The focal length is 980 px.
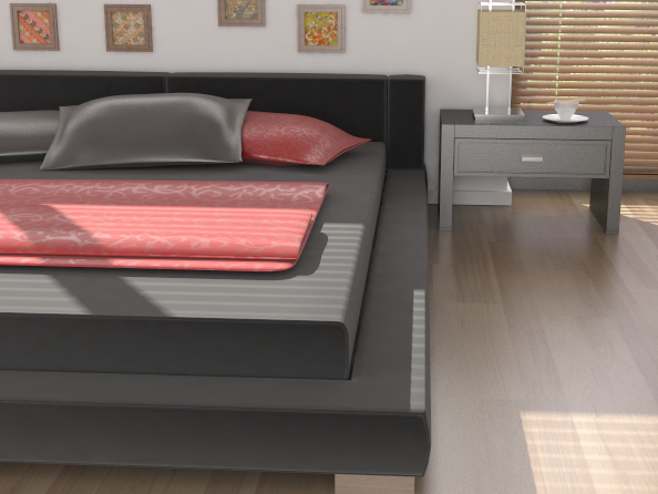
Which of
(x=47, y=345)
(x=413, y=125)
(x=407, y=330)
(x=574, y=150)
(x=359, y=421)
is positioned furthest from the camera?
(x=413, y=125)

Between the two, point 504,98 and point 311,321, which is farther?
point 504,98

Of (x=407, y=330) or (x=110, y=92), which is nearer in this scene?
(x=407, y=330)

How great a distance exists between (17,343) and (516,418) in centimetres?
113

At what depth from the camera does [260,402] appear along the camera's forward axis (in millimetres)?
1958

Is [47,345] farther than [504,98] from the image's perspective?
No

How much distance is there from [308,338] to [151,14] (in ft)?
8.32

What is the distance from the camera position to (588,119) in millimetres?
3866

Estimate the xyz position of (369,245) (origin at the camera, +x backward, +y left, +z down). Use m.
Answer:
(-2.79, -0.12, -0.01)

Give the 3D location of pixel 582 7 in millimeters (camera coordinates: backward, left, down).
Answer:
(-4257, -1118, -1058)

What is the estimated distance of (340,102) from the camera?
401 cm

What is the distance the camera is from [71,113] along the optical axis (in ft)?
12.0

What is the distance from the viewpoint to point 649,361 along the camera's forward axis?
2607 millimetres

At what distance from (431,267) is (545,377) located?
95 cm

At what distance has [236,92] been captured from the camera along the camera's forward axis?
13.3 ft

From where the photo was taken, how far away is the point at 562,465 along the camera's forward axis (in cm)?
208

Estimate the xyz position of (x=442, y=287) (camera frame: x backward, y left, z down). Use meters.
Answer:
(-3.20, -0.37, 0.13)

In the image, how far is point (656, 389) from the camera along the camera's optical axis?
8.01 ft

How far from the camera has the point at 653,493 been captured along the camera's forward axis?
1.98 metres

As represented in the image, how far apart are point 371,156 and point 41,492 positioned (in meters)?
2.04

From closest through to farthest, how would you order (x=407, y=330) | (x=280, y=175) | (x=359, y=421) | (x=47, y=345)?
(x=359, y=421)
(x=47, y=345)
(x=407, y=330)
(x=280, y=175)

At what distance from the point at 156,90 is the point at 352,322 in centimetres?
222

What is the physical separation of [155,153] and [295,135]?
0.50 metres
